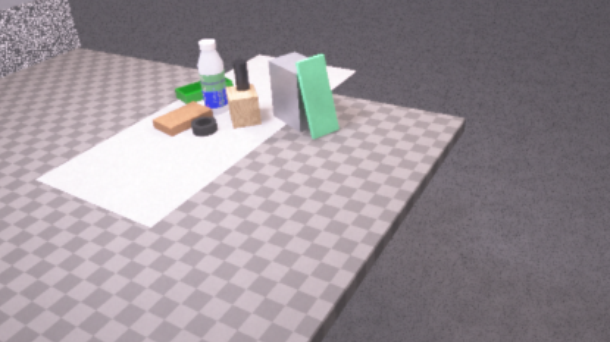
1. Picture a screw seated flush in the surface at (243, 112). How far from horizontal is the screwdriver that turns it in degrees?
0°
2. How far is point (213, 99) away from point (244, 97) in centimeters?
9 cm
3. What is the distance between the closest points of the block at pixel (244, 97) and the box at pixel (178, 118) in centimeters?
3 cm
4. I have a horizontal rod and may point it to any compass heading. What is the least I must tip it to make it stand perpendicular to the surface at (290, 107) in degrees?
0°
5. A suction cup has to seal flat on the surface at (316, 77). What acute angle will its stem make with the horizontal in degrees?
16°
